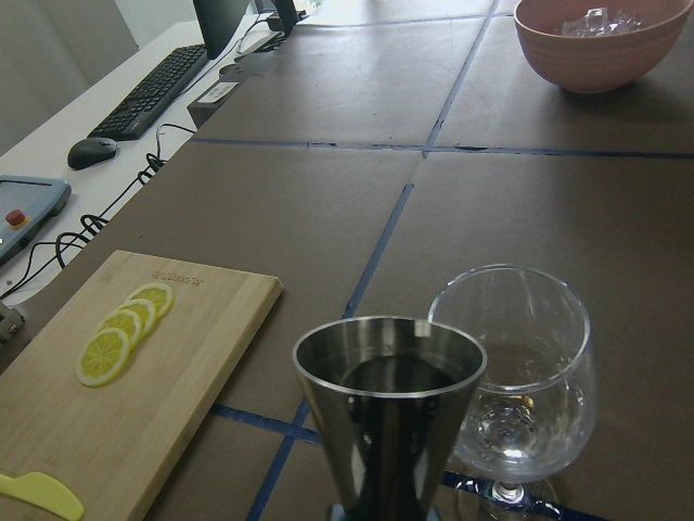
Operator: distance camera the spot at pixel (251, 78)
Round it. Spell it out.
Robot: Ninety-two centimetres
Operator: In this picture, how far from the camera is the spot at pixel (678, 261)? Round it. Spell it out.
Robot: Forty-three centimetres
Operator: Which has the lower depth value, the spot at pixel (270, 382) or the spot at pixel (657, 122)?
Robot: The spot at pixel (270, 382)
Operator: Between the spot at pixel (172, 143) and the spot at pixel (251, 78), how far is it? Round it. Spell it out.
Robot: Twenty-three centimetres
